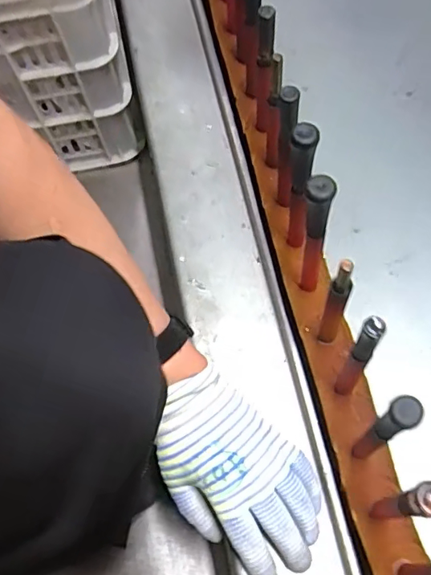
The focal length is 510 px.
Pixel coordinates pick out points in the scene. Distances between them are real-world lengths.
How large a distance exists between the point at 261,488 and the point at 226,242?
0.858 feet

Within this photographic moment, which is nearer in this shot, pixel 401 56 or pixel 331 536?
pixel 331 536

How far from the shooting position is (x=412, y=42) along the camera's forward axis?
0.684m

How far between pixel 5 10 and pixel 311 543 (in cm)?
62.5

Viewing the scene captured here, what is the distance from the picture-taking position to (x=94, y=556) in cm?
57.1

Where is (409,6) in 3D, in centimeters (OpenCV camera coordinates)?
(22.4, -31.8, 61.2)

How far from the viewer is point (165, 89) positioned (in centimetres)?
66.2

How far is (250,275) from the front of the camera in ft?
1.736

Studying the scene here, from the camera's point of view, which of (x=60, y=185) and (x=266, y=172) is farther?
(x=266, y=172)

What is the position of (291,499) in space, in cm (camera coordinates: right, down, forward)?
(6.1, 17.0, 39.0)

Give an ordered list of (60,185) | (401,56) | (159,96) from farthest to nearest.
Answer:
(401,56)
(159,96)
(60,185)

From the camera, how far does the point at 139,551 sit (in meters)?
0.569

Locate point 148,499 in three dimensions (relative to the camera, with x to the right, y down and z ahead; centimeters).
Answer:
(-7.8, 25.1, 58.9)

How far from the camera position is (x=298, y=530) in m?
0.383

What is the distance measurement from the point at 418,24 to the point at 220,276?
42.1cm

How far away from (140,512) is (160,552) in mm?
52

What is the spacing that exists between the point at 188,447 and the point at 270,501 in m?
0.078

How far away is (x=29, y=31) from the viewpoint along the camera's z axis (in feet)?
2.060

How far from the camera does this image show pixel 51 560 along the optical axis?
573 mm

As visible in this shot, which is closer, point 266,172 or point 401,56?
point 266,172

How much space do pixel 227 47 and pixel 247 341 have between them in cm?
38.1

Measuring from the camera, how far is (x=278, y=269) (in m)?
0.519

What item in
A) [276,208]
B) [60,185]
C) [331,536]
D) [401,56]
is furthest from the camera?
[401,56]
